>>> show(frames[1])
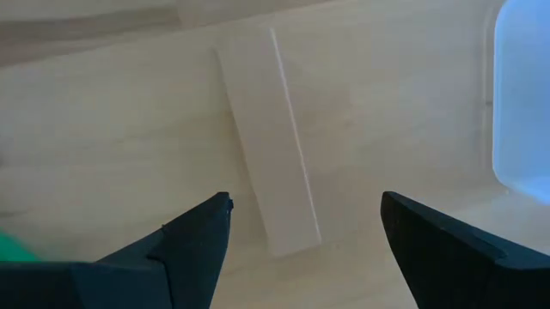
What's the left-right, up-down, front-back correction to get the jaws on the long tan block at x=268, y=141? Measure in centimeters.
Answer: 2 centimeters left / 1 centimeter up / 6 centimeters forward
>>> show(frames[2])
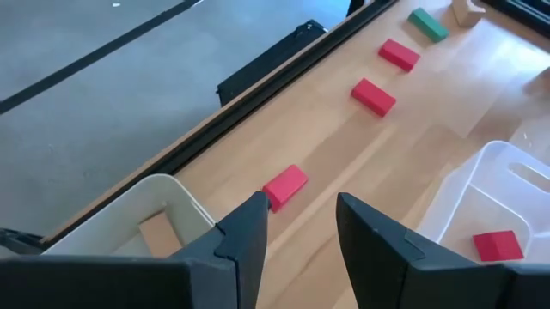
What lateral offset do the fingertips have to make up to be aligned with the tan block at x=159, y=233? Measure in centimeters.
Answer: 14 centimeters left
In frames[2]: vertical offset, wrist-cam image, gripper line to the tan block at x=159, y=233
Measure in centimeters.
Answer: 13 centimeters down
